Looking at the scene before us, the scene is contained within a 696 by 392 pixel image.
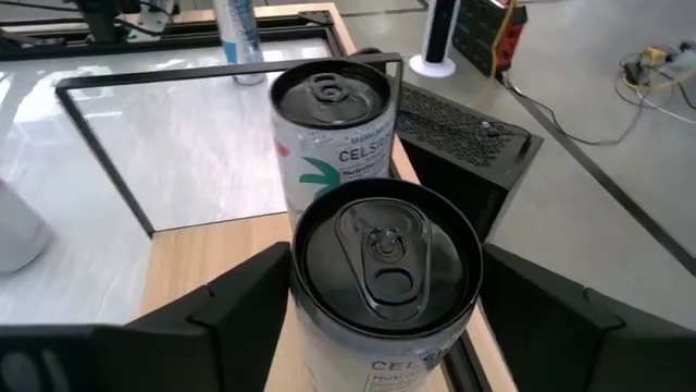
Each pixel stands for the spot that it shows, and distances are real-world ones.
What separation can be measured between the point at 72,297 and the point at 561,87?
259.0 centimetres

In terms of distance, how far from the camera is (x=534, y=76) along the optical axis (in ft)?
7.489

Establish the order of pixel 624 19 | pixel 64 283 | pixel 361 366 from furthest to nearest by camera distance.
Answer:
pixel 624 19, pixel 64 283, pixel 361 366

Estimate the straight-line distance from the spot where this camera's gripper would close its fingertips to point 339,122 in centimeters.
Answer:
6.5

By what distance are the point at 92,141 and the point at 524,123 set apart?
2089 mm

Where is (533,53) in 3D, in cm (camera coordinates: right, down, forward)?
(127.9, -102.1, 247.8)

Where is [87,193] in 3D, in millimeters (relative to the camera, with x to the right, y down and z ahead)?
(-289, -5, 381)

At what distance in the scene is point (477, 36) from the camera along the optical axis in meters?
2.152

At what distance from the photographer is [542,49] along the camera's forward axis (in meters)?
2.533

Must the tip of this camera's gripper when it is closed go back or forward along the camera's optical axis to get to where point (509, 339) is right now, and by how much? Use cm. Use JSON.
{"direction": "back", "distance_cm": 2.3}

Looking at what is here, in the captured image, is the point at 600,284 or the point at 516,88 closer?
the point at 600,284

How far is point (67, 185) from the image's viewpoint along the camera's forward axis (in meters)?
0.388

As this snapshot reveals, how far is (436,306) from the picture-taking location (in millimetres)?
91

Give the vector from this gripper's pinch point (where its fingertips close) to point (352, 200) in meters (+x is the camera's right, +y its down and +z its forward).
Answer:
(-0.010, -0.018, 0.000)

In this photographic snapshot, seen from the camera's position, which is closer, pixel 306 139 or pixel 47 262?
pixel 306 139

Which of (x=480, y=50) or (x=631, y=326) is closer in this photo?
(x=631, y=326)

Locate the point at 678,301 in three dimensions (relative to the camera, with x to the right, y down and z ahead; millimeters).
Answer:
(1183, 374, 1271)

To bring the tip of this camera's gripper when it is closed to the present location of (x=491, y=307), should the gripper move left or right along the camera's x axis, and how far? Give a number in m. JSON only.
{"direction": "right", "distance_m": 0.027}

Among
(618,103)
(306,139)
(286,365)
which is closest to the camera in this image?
(306,139)

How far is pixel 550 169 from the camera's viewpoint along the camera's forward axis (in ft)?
5.611

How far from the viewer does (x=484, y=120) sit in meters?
0.961

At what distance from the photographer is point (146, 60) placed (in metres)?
0.573

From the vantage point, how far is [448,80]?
220.3 cm

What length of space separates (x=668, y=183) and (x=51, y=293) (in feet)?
7.421

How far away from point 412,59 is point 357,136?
7.807ft

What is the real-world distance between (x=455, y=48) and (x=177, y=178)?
2.433m

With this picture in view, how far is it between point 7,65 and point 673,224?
85.85 inches
